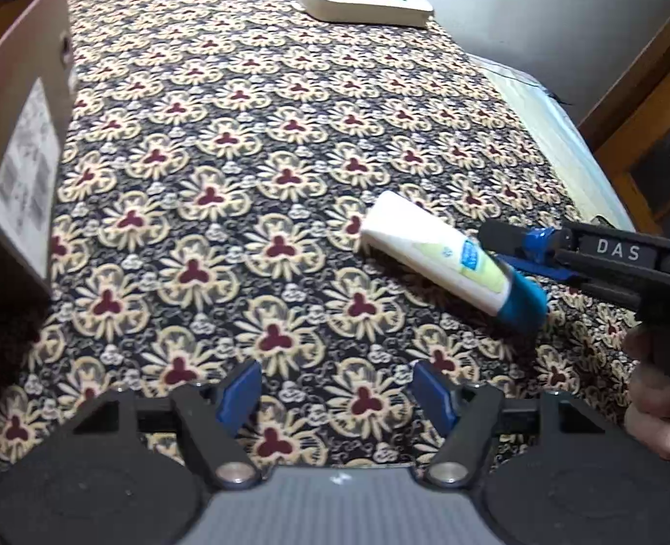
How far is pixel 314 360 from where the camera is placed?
0.565 ft

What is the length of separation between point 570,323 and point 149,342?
0.892ft

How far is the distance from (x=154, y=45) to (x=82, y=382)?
0.29m

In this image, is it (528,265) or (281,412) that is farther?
(528,265)

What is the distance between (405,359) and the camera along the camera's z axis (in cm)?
18.4

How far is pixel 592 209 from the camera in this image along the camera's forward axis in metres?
0.52

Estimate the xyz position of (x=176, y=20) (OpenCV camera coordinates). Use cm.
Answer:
(-16.9, -26.6, 28.7)

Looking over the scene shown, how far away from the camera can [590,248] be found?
0.13m

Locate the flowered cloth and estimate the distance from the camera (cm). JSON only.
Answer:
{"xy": [244, 157], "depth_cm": 22.0}

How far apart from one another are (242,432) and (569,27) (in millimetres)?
1103

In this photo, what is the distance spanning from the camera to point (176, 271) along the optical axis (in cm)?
17.4

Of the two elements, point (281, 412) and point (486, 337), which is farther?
point (486, 337)

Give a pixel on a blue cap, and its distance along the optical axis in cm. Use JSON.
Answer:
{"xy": [524, 302], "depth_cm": 19.5}

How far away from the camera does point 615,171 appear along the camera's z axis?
1.05 metres

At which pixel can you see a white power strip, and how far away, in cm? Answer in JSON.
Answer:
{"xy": [361, 0], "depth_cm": 32.6}

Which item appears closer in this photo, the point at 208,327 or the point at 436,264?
the point at 208,327

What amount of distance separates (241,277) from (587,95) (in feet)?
4.36

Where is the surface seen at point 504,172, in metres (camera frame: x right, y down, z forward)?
(0.145, -0.087, 0.281)

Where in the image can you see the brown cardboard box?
(10, 149)

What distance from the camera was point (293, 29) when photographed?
31.2 centimetres

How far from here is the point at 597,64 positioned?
77.4 centimetres
